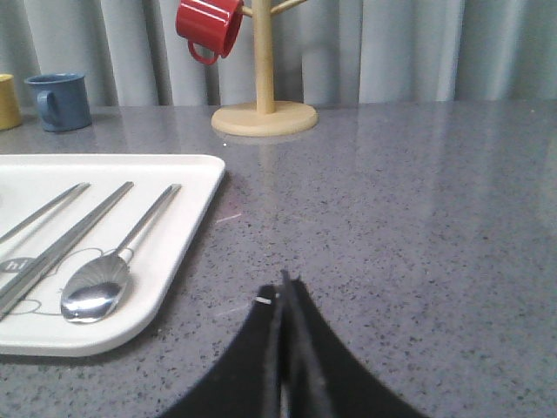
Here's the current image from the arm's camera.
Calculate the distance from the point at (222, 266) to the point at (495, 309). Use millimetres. 166 mm
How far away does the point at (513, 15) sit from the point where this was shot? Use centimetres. 61 cm
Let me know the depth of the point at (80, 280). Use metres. 0.26 m
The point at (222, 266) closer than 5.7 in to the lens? no
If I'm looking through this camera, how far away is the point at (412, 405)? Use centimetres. 19 cm
